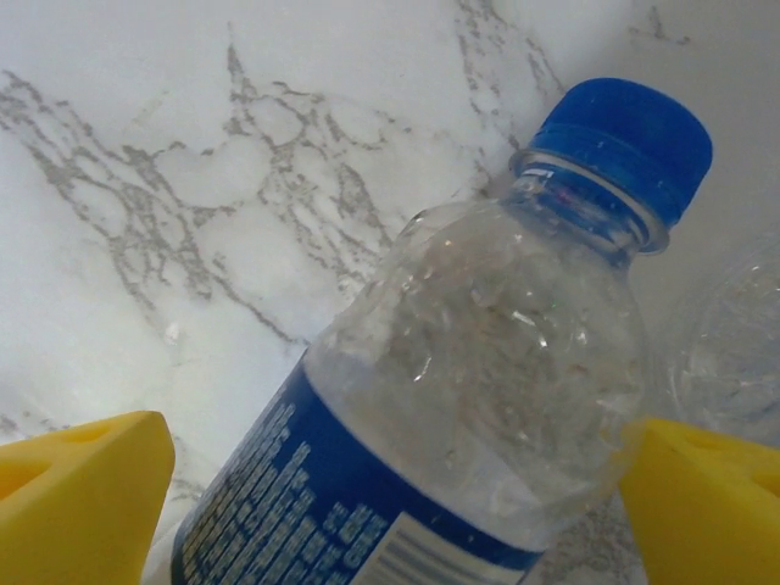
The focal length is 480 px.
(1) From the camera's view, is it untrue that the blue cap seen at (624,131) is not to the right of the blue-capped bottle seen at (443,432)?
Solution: yes
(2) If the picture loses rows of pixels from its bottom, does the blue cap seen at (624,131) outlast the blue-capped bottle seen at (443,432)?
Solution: yes
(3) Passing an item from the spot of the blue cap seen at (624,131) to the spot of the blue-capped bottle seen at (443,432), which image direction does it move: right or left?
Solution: left
